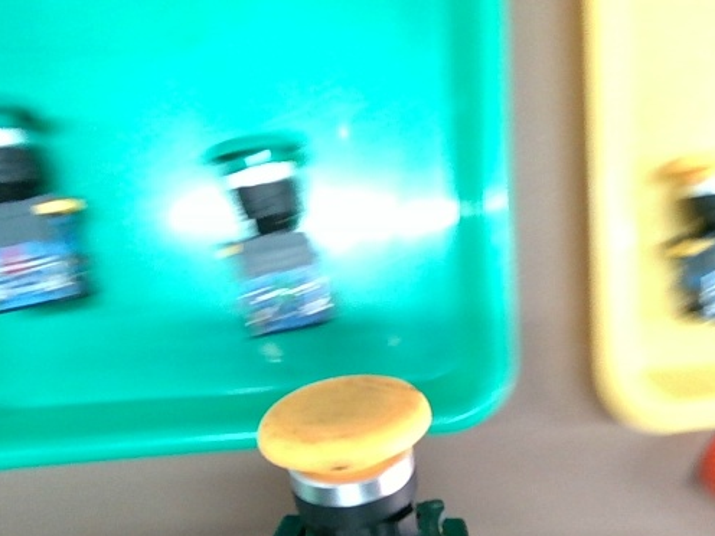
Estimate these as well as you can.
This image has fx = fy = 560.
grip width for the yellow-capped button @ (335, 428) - 4 cm
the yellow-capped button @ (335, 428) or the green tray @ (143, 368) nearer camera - The yellow-capped button
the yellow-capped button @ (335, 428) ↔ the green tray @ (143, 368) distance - 16 cm
